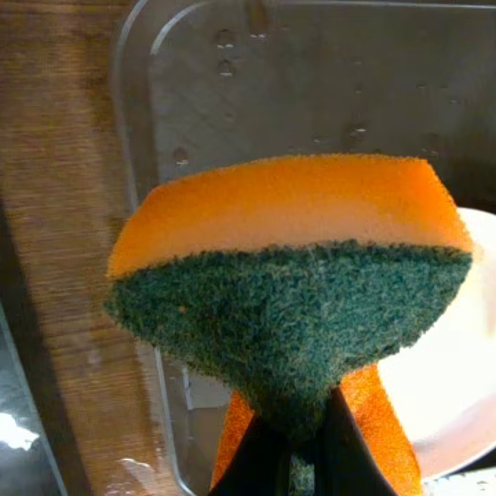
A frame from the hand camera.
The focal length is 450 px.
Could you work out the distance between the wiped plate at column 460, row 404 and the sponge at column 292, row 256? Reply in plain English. Measured in 3D, the distance from the wiped plate at column 460, row 404 to the sponge at column 292, row 256 is 27.4 cm.
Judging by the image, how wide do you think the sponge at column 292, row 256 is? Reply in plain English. To grasp the sponge at column 292, row 256, the gripper must open about 5.0 cm.
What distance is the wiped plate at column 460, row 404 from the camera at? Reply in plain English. The depth of the wiped plate at column 460, row 404 is 29.6 cm.
